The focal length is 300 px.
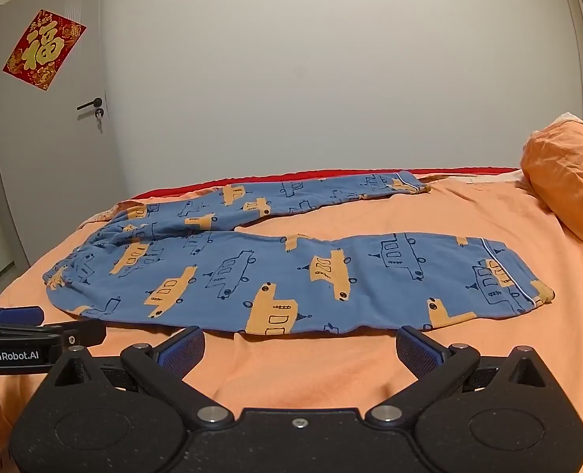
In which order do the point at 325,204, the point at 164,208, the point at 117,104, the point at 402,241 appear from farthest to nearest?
the point at 117,104, the point at 164,208, the point at 325,204, the point at 402,241

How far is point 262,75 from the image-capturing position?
133.1 cm

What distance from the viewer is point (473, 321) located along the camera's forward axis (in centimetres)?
17.9

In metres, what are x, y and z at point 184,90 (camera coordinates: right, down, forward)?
(-0.565, -0.780, 1.364)

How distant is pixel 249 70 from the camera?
132.2 centimetres

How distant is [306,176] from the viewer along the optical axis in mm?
696

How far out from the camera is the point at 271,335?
0.209 meters

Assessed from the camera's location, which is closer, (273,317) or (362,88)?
(273,317)

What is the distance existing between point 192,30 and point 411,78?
1.169 metres

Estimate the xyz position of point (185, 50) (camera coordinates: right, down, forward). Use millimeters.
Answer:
(-565, -992, 1273)

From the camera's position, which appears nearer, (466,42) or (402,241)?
(402,241)

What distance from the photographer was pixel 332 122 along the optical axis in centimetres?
142.0

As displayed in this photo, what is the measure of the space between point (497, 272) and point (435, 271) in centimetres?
5.9

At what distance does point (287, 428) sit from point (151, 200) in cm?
64.2

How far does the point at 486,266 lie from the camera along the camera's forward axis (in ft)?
0.713

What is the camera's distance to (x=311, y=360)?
180mm

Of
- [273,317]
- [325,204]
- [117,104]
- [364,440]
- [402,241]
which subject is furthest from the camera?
[117,104]

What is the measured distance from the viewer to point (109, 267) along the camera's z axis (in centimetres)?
37.1

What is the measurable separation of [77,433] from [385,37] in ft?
5.478

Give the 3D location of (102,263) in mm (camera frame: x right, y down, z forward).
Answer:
(-283, 35, 379)

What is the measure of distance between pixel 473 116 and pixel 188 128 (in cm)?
157.3

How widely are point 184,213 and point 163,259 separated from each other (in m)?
0.155

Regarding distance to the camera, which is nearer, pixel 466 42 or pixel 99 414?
pixel 99 414
